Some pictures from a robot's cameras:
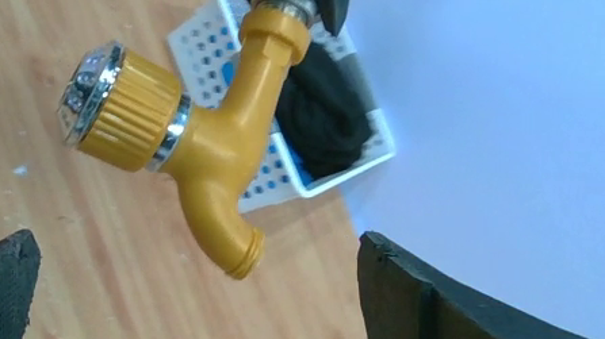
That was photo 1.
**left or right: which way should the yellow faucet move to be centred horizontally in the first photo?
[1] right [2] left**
[1] right

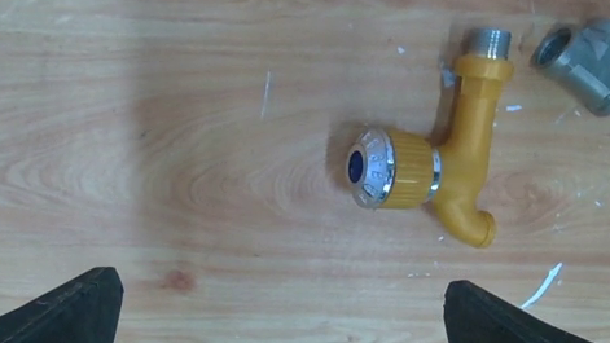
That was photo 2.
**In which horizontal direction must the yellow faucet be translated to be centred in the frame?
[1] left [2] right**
[1] left

